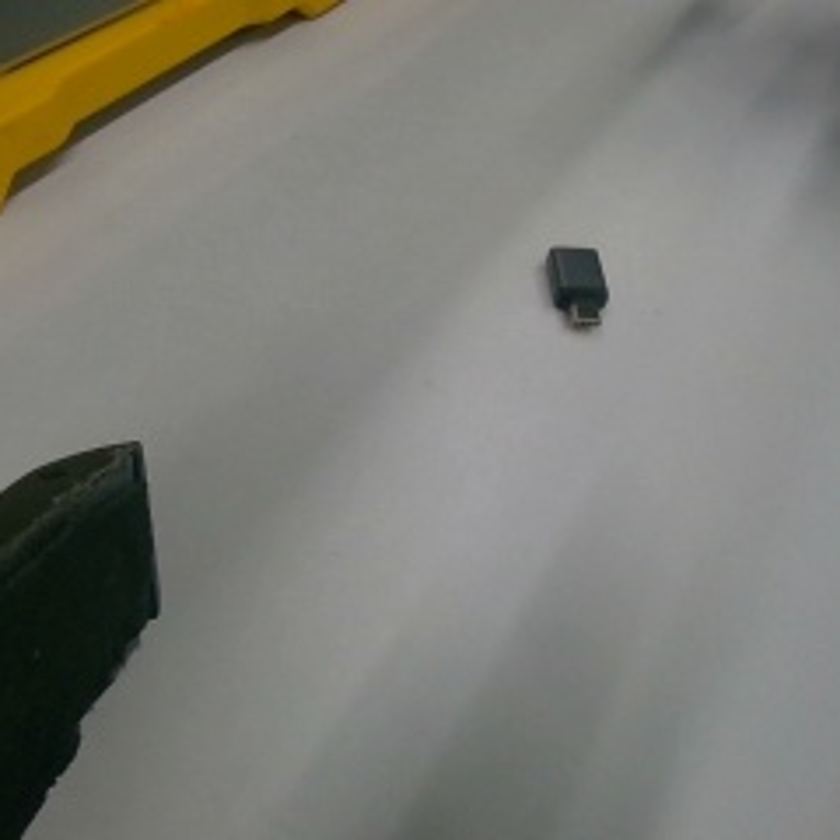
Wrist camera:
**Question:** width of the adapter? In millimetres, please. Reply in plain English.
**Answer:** The adapter is roughly 16 millimetres across.

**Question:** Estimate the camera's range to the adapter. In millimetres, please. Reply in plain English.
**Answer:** The estimated depth of the adapter from the camera is 212 millimetres.

